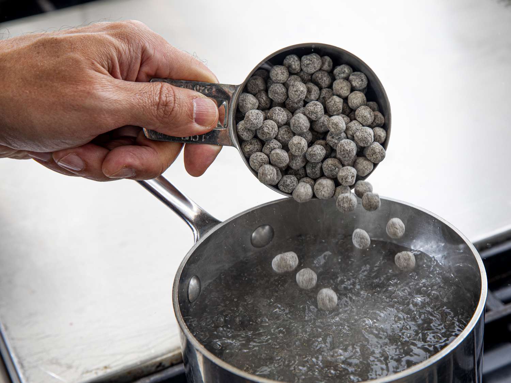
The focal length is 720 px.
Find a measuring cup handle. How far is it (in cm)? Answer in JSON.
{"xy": [213, 94], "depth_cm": 38.0}
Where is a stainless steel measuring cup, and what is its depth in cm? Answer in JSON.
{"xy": [233, 96], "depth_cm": 37.6}
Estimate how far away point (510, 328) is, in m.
0.400
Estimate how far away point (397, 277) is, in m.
0.386
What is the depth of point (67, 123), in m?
0.368
